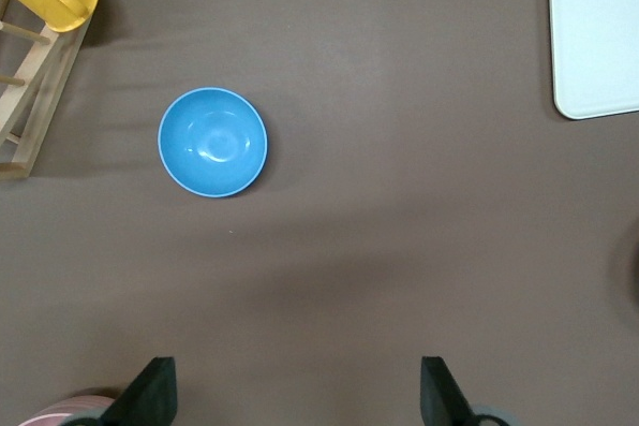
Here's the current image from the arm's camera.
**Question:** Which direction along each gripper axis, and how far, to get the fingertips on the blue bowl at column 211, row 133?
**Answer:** 14.2 cm to the left / 12.7 cm up / 39.9 cm forward

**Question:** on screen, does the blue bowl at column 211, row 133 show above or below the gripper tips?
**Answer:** above

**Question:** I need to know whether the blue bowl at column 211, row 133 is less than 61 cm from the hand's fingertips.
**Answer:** yep

